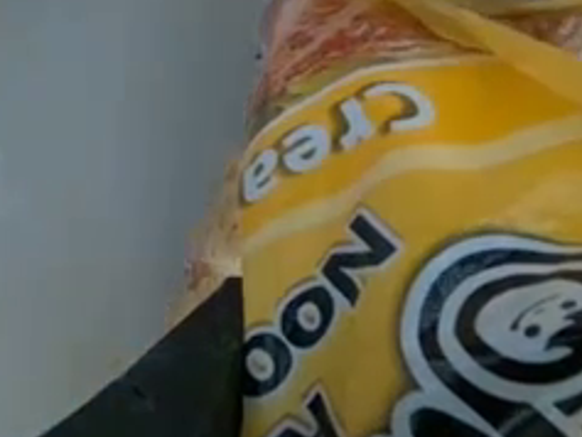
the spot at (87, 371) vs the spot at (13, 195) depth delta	28mm
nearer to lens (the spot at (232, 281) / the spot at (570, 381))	the spot at (570, 381)
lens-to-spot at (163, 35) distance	169mm
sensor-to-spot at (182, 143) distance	181mm
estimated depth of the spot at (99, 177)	178mm
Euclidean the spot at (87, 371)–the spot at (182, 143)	65mm
